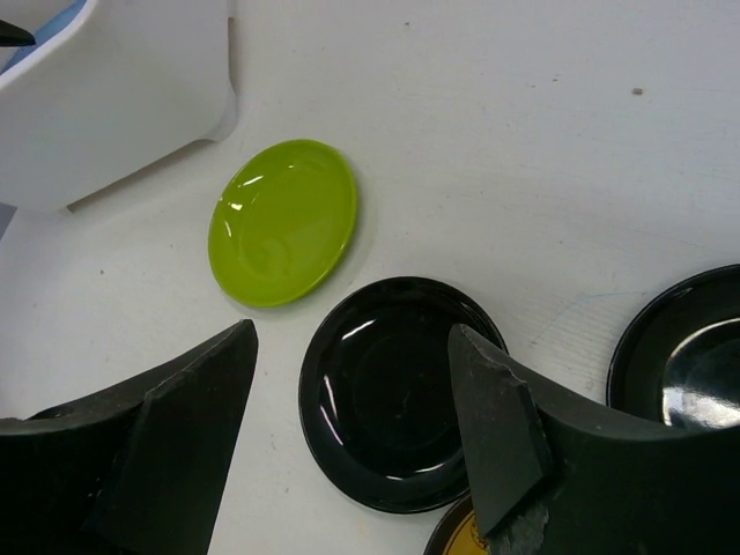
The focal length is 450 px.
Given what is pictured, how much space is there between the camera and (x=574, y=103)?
0.313 meters

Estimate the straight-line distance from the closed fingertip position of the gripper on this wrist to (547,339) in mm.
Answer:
174

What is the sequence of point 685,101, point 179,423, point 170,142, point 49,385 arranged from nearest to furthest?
point 179,423
point 685,101
point 170,142
point 49,385

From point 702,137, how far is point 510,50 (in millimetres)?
151

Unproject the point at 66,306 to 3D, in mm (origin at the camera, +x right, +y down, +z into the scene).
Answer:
(-346, 26, 509)

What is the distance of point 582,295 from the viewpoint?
0.908 feet

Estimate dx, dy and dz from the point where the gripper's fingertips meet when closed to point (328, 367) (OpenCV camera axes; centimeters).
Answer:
(-2.3, 4.3, 17.5)

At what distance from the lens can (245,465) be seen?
0.347 metres

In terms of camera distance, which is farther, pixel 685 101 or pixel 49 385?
pixel 49 385

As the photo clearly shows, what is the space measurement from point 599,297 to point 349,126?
249mm

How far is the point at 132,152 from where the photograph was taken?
1.493ft

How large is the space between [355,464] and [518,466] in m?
0.232

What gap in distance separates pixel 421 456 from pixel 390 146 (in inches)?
9.43

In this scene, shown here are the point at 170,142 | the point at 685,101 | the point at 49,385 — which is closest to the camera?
the point at 685,101

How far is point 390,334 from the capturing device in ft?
1.041

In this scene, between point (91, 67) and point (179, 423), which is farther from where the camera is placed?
point (91, 67)

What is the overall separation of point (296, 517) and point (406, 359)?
13.7 cm

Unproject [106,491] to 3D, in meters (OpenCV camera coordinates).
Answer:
(-0.039, 0.031, 0.066)

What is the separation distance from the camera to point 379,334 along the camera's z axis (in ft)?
1.050

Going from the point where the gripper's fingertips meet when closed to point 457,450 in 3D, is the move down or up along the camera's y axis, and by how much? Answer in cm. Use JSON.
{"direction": "down", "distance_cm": 8.4}

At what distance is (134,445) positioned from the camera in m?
0.074

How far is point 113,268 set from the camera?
1.608 ft

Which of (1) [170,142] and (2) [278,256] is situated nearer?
(2) [278,256]

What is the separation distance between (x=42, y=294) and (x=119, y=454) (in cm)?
58.9

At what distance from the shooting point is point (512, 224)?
30.9cm

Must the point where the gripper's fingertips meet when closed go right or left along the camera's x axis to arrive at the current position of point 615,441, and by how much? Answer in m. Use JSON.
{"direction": "right", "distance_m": 0.035}

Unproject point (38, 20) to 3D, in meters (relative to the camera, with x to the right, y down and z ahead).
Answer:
(-0.406, -0.323, 0.549)
